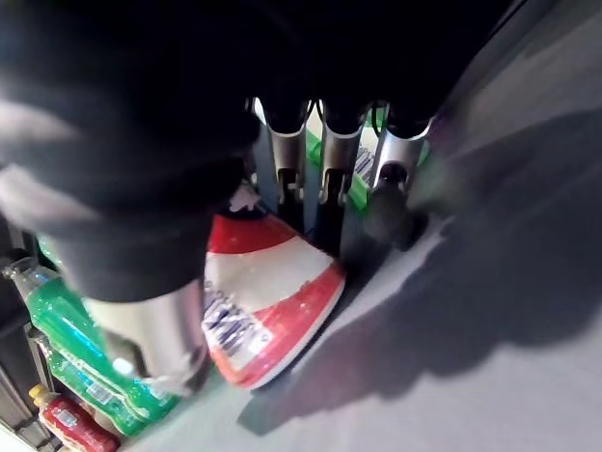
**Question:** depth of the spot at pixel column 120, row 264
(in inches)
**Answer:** Measured from the camera, the spot at pixel column 120, row 264 is 2.5 inches away.

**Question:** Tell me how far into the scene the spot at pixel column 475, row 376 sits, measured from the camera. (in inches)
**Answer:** Along the camera's viewing axis, the spot at pixel column 475, row 376 is 2.6 inches out.

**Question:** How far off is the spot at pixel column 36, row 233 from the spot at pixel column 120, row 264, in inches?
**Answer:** The estimated distance from the spot at pixel column 36, row 233 to the spot at pixel column 120, row 264 is 0.7 inches.

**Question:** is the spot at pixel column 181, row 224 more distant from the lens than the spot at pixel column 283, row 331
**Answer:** nope

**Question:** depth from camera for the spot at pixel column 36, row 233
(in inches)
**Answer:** The distance from the camera to the spot at pixel column 36, row 233 is 2.3 inches.

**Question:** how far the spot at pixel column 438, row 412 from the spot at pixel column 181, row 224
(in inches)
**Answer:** The estimated distance from the spot at pixel column 181, row 224 to the spot at pixel column 438, row 412 is 2.8 inches.

